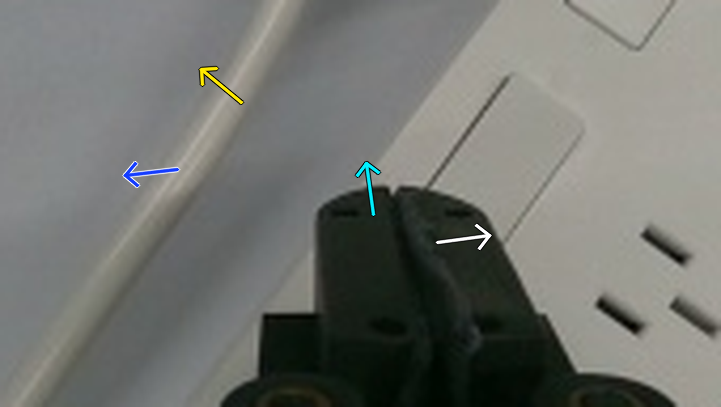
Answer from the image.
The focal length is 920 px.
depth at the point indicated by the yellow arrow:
16.4 cm
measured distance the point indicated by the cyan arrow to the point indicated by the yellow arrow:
3.4 cm
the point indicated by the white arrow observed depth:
9.5 cm
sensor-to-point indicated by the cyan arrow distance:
16.3 cm
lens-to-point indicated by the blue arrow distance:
15.8 cm
